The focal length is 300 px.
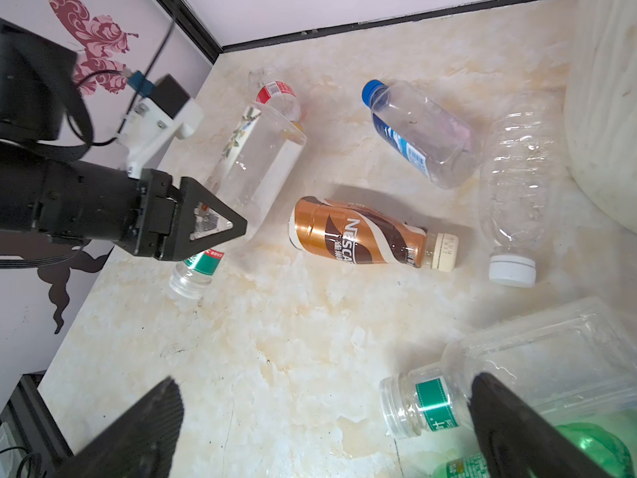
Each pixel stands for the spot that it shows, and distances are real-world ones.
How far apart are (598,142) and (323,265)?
26.0cm

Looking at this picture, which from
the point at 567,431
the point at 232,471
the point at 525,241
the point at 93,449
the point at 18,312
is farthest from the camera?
the point at 18,312

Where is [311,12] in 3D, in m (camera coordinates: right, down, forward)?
(-0.013, -0.383, 0.524)

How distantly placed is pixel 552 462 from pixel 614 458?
177 mm

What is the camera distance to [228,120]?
1.831 feet

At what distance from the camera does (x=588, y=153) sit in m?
0.216

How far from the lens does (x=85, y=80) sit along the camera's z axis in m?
0.551

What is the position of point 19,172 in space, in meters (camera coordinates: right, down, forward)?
(-0.198, -0.041, 0.201)

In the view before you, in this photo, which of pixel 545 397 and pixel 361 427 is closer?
pixel 545 397

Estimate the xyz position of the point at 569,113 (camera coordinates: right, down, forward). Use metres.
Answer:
(0.204, -0.095, 0.232)

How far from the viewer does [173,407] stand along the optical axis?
3.73 inches

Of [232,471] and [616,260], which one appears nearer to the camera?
[616,260]

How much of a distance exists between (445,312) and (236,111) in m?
0.483

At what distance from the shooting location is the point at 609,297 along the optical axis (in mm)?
223

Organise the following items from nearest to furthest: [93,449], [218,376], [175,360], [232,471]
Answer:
[93,449] → [232,471] → [218,376] → [175,360]

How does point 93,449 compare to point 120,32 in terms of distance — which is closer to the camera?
point 93,449

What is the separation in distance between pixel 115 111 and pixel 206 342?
0.493 m

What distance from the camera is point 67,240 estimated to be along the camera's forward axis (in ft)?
0.779

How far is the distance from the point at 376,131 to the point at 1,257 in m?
0.648

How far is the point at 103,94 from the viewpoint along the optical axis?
1.894 feet

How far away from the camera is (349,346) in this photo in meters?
0.307

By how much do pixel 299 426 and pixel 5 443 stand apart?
1.816 ft

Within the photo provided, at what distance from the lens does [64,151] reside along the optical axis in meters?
0.218
